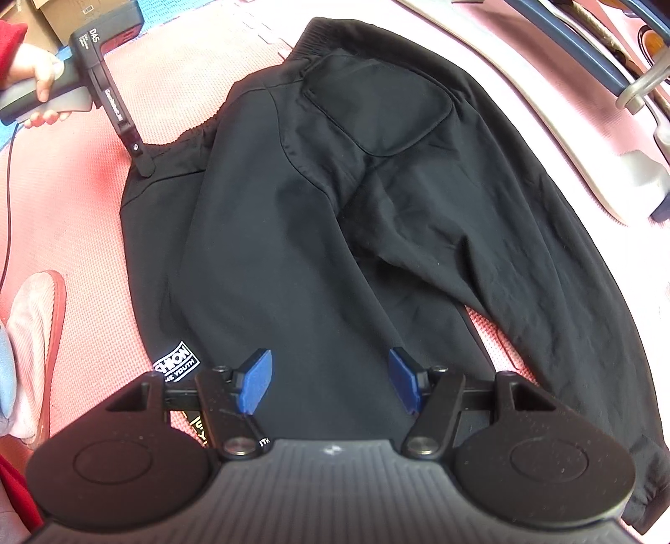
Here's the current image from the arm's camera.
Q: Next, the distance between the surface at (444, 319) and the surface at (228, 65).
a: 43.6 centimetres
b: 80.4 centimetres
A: a
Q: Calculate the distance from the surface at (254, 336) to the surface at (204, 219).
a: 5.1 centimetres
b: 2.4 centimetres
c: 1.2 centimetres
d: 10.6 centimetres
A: d
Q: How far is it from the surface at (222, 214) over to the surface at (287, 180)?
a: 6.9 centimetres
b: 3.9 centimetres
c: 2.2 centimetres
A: a
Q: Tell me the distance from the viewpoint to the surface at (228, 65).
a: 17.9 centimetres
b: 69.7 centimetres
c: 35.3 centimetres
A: c
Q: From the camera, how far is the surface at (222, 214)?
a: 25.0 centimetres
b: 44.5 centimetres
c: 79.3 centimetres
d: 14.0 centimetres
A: a
